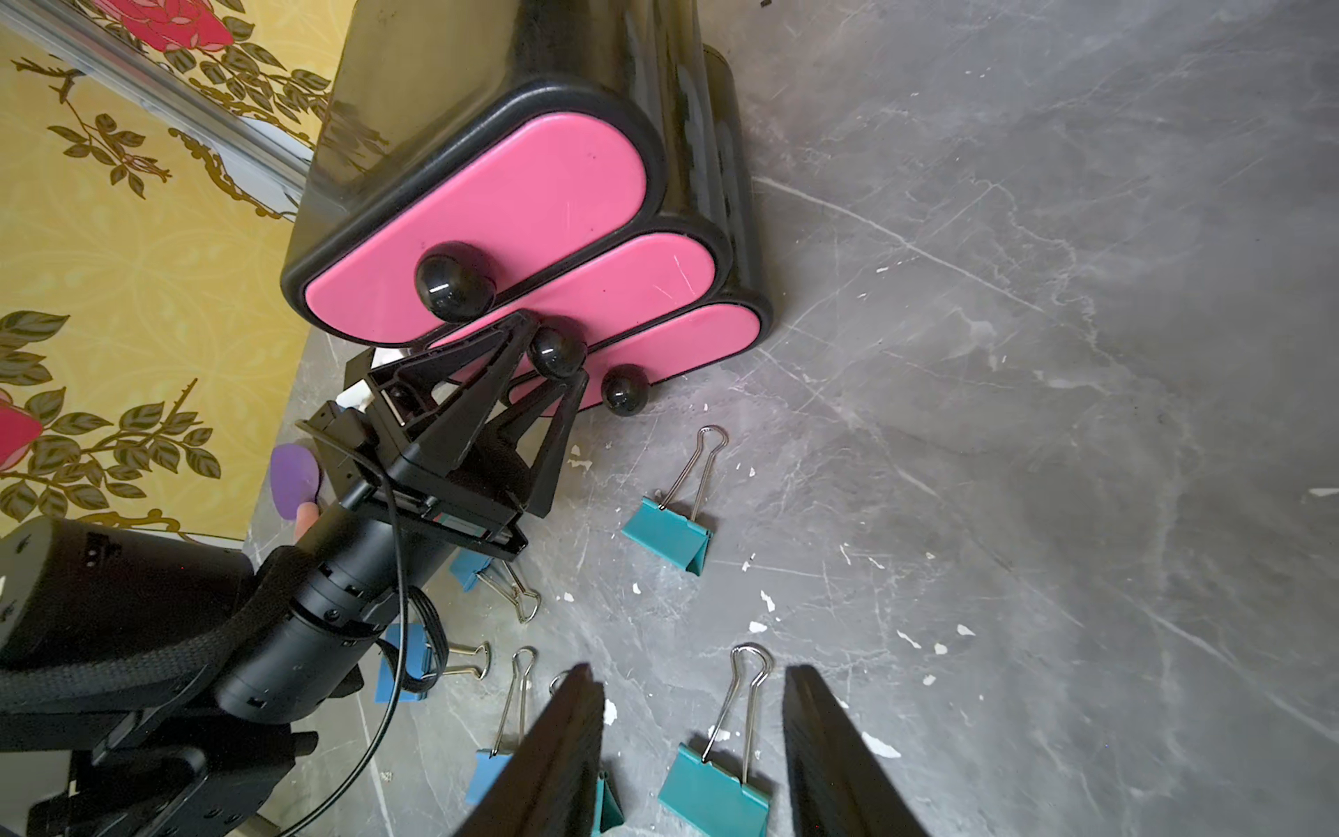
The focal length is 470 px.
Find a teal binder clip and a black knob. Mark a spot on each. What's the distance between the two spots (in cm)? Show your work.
Teal binder clip: pixel (722, 806), depth ≈ 22.4 cm
Black knob: pixel (625, 388), depth ≈ 28.5 cm
Gap in the image plane ≈ 19.7 cm
Depth gap = 28.5 - 22.4 = 6.1 cm
Total distance = √(gap in the image plane² + depth gap²) = √(19.7² + 6.1²) = 20.6 cm
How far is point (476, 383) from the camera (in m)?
0.21
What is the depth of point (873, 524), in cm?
23.7
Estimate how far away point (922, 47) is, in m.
0.30
